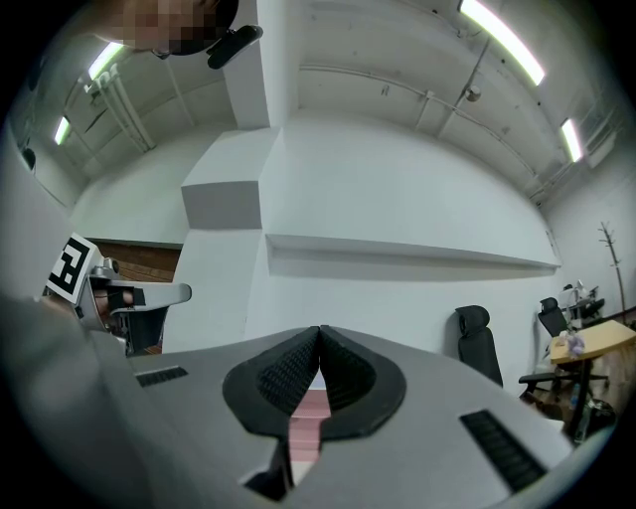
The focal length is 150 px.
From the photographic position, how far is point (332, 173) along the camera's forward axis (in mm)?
849

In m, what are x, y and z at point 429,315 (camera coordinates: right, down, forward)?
(0.624, 0.354, 0.696)

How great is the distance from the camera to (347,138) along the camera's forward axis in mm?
1057

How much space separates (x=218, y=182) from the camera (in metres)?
0.54

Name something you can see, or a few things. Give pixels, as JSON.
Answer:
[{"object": "organizer", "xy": [309, 418]}, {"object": "office chair", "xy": [477, 343]}]

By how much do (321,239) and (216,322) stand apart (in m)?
0.56

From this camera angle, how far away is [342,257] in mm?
802

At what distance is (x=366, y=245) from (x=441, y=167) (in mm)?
1207

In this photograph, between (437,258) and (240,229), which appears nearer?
(240,229)

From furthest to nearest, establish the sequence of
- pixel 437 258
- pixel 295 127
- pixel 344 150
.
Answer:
pixel 295 127 > pixel 344 150 > pixel 437 258

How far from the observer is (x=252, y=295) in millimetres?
543

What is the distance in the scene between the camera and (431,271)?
800 mm

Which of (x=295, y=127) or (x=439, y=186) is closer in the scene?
(x=439, y=186)

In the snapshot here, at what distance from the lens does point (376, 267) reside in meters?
0.79

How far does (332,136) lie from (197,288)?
1382 millimetres

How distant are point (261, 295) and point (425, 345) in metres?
0.89

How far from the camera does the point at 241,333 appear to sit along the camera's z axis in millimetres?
465

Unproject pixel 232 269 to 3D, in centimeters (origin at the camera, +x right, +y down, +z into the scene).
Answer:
(-35.3, 6.9, 55.6)
